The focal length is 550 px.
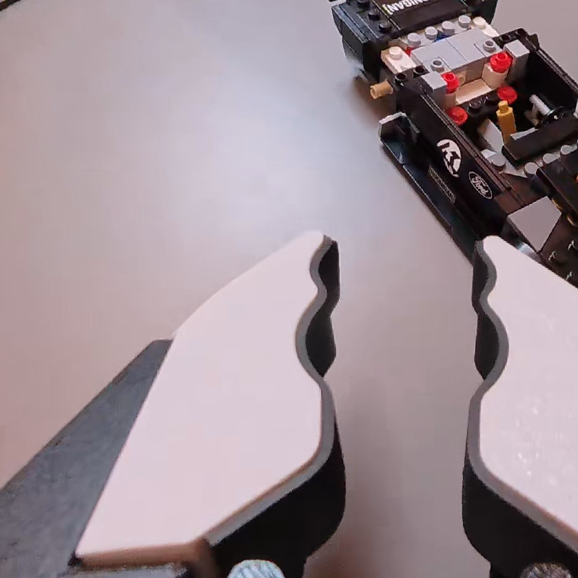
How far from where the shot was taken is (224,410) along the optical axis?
0.083m

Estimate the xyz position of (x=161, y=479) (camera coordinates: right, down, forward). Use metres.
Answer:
(-0.015, 0.024, 0.075)

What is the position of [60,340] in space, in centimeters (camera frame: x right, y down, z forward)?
(-6.5, 1.6, 18.9)

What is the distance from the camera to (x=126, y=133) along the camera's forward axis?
0.227 m

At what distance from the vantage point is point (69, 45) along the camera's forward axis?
0.828ft

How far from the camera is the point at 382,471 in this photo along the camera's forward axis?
0.518 ft

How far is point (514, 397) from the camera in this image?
7.7cm

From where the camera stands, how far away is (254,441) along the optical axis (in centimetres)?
7.7

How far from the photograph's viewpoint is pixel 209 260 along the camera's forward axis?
197 mm

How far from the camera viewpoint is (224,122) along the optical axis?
0.226m

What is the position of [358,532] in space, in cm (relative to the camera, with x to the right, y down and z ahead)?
(2.1, 6.6, 15.2)

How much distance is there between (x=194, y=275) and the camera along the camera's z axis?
0.195 metres
